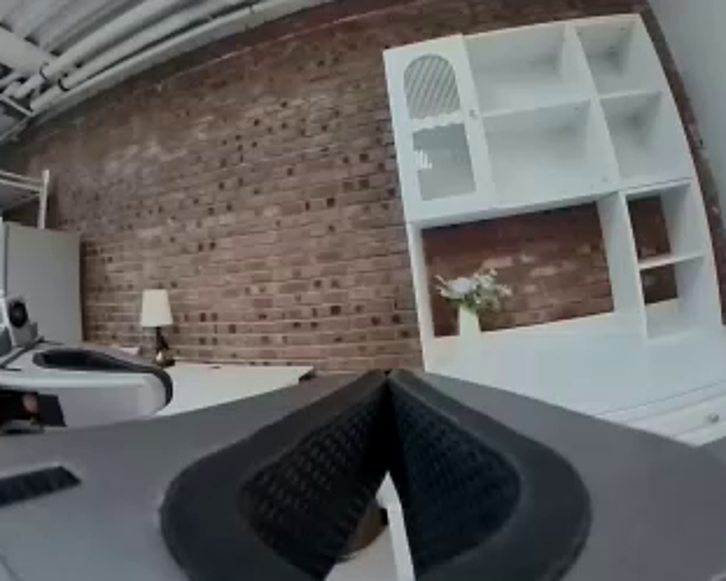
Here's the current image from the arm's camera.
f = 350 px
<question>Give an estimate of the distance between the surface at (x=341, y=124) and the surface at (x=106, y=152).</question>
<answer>approx. 1.78 metres</answer>
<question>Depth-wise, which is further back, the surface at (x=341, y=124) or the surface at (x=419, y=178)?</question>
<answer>the surface at (x=341, y=124)</answer>
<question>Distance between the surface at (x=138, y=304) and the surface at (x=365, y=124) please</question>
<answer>approx. 1.66 metres</answer>
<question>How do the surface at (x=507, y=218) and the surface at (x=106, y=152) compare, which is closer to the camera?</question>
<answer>the surface at (x=507, y=218)</answer>
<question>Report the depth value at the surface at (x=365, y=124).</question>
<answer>approx. 1.48 metres</answer>
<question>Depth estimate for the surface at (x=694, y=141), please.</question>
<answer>approx. 1.05 metres</answer>
